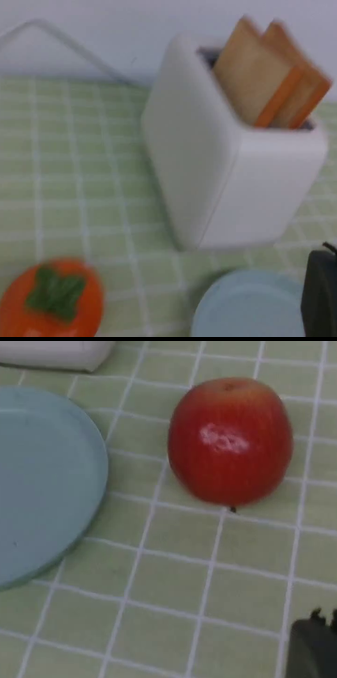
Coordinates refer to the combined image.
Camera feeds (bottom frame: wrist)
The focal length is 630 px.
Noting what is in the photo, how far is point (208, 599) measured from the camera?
1.314 feet

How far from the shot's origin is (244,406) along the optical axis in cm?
39.1

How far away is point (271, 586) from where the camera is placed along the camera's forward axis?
1.329 ft

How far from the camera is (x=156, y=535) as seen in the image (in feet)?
1.416

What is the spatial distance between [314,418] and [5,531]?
0.799 feet

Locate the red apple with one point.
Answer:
(230,441)

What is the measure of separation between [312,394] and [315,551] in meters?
0.145

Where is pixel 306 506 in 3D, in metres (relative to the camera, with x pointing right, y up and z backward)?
(0.092, 0.002, -0.442)

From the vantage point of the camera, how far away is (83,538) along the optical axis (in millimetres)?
432

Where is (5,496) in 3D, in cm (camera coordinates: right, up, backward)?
(-12.0, 1.0, -45.4)

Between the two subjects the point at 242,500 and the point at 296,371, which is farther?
the point at 296,371

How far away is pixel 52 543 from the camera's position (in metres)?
0.423

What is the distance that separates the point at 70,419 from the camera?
487 mm

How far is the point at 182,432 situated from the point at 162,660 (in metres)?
0.141

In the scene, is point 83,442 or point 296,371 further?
point 296,371

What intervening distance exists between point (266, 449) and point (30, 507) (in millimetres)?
169

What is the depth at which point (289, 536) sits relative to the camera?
42.7 centimetres

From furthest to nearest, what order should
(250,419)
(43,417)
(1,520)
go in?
1. (43,417)
2. (1,520)
3. (250,419)
